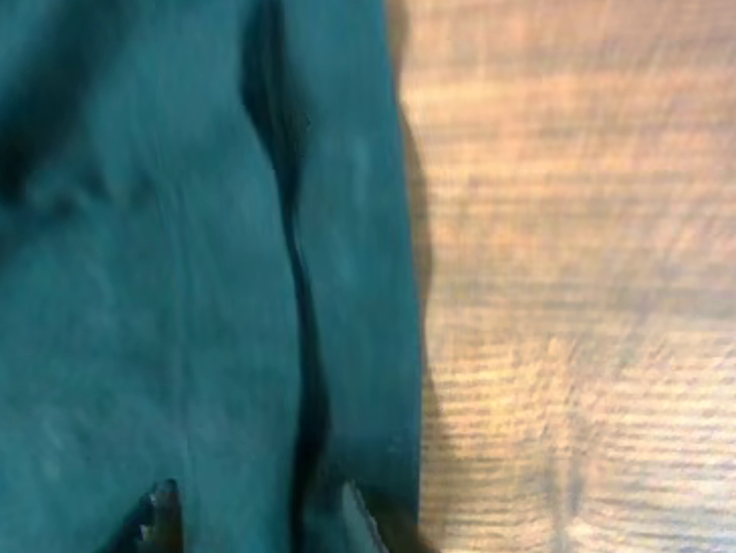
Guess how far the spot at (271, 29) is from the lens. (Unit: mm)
122
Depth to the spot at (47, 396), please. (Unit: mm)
130
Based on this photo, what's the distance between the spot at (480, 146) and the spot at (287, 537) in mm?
79
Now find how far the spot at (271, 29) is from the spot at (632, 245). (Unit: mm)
75
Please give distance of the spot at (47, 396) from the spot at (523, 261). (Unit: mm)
99
